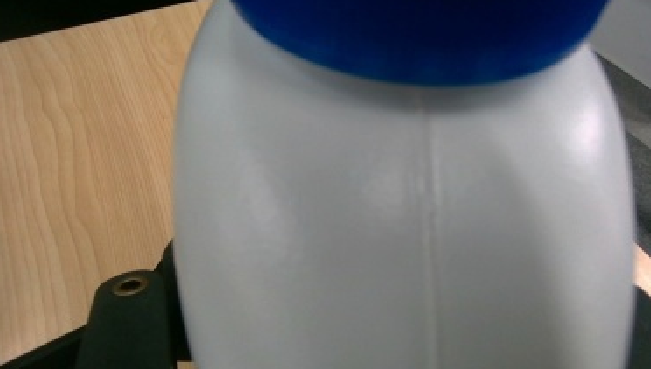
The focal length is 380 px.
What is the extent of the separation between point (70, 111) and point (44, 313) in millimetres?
193

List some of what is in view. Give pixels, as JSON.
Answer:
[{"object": "bottle", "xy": [403, 235]}, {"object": "blue collar", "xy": [419, 25]}]

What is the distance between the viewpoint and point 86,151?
0.32 meters

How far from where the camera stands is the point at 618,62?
1.32 meters

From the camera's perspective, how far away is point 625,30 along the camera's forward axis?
1264 millimetres

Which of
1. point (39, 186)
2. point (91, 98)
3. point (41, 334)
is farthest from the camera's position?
point (91, 98)

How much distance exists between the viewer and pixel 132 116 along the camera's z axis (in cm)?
34.2

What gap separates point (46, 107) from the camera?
13.48 inches

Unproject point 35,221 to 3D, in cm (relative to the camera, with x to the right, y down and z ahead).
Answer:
(-21.9, 2.8, 27.5)

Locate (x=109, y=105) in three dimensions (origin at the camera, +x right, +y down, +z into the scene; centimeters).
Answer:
(-20.3, -7.4, 34.8)

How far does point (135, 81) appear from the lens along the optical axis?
0.37m

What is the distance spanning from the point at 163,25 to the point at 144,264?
0.30 m

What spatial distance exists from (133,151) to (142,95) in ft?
0.23

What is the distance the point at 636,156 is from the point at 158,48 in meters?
1.34

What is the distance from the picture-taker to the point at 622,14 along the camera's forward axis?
4.121ft

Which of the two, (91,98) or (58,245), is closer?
(58,245)

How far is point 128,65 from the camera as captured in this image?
382mm

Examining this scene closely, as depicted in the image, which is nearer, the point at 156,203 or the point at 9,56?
the point at 156,203
